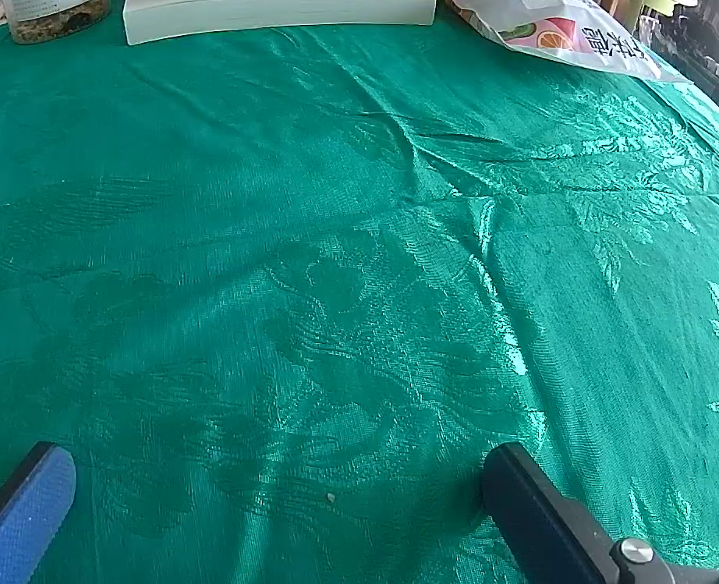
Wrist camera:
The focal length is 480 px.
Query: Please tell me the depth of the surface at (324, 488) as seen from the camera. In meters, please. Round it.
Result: About 0.11 meters.
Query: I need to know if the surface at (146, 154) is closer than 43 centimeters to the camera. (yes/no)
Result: Yes.
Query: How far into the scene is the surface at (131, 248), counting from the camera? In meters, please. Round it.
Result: About 0.14 meters.
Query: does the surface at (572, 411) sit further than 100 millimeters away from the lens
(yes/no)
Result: Yes.
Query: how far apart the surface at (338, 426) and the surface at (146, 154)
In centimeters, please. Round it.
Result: About 13 centimeters.
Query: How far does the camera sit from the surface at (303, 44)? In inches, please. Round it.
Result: About 10 inches.
